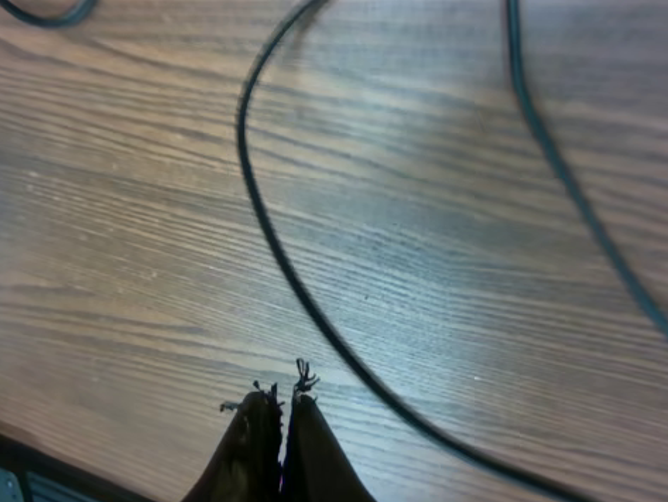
From where the picture was taken, pixel x=146, y=286 is about 28.3 cm away.
Weighing pixel x=225, y=27 against pixel x=342, y=467 for camera distance, the nearer is pixel x=342, y=467.
Between pixel x=209, y=389 and pixel x=75, y=188, the greater distance from the camera belongs to pixel x=209, y=389.
The camera sees pixel x=174, y=243 at a depth of 26.3 cm.
